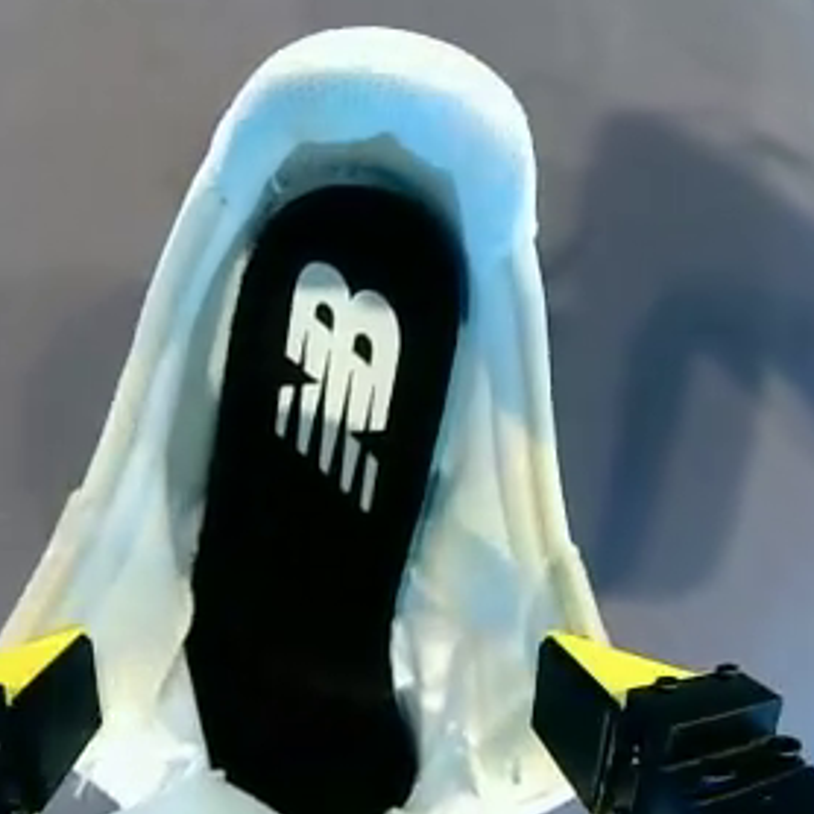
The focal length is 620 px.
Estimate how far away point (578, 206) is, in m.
0.19
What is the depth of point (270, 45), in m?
0.18
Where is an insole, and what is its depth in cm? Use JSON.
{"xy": [352, 291], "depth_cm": 14.8}
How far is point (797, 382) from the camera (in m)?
0.21
